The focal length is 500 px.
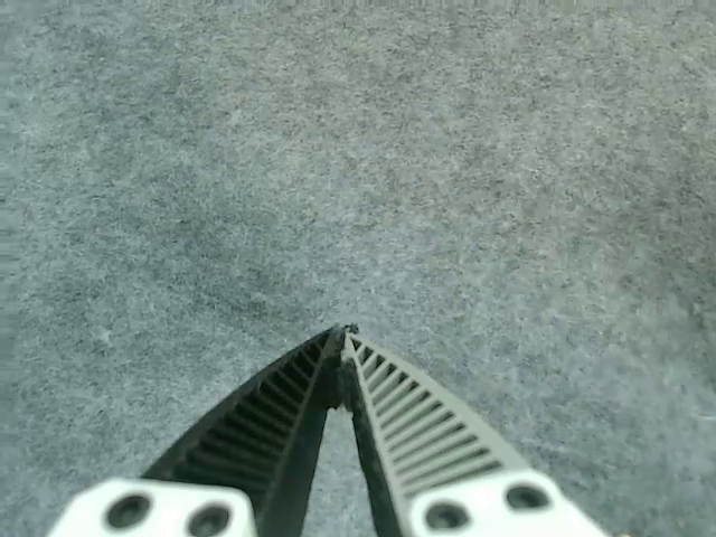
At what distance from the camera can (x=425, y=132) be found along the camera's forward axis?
23.4cm

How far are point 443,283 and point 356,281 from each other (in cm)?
3.6

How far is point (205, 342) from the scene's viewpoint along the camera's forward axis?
193 millimetres

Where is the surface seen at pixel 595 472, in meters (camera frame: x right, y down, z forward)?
(0.087, 0.075, 0.186)

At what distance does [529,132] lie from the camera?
0.238 meters

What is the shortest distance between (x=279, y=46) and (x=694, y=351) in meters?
0.228

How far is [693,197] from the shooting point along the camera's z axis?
9.11 inches

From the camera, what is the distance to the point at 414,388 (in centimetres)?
10.5

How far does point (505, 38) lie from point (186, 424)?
0.232 m

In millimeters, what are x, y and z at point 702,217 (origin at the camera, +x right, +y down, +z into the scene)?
(155, -22, 228)

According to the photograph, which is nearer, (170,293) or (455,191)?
(170,293)

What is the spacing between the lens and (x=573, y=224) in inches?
8.75

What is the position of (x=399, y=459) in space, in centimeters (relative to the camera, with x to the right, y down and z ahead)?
(0.7, 3.2, 8.5)

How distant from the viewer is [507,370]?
197 millimetres

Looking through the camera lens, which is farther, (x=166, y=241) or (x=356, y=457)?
(x=166, y=241)

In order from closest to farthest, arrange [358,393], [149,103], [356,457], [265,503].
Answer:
1. [265,503]
2. [358,393]
3. [356,457]
4. [149,103]

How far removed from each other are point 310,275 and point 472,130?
0.104 metres

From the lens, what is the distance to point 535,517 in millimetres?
69

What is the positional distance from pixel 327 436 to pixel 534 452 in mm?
76

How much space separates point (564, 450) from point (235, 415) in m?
0.141

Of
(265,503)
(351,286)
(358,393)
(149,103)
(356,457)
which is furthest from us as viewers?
(149,103)

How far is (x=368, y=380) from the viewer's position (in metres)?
0.109
